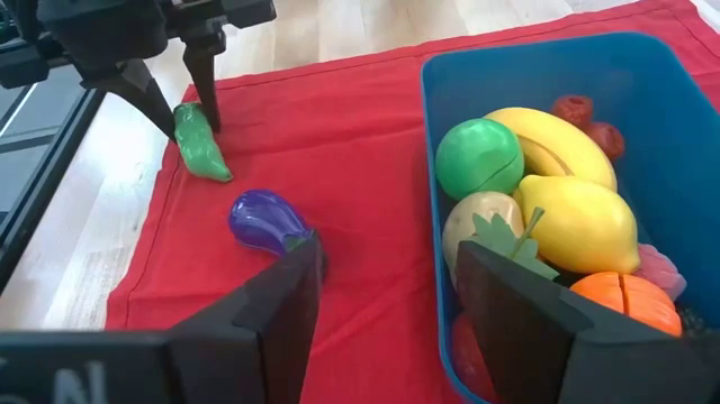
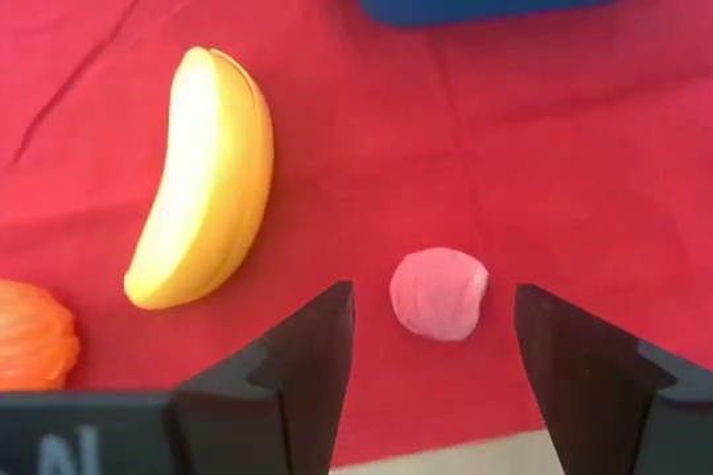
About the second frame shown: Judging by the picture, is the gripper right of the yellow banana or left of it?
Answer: right
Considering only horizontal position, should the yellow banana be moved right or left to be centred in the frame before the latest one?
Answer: left
